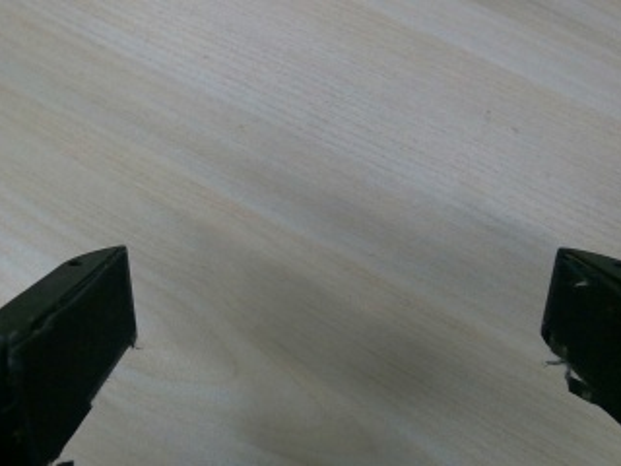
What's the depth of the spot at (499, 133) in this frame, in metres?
0.14 m
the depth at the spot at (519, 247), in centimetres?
13 cm
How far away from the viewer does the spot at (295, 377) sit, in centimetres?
13 cm
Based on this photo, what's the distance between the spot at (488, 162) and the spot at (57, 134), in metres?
0.15 m
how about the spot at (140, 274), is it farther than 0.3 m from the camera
No
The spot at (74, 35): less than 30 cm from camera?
Yes
